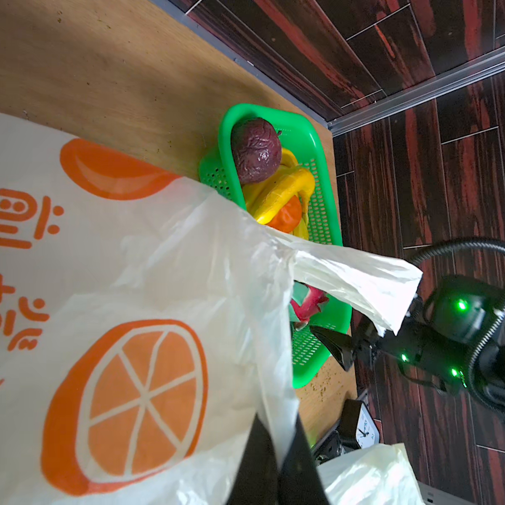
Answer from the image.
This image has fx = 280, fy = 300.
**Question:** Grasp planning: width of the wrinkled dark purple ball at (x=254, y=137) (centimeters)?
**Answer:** Somewhere near 6.3 centimeters.

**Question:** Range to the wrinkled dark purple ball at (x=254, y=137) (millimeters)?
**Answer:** It's roughly 344 millimeters from the lens.

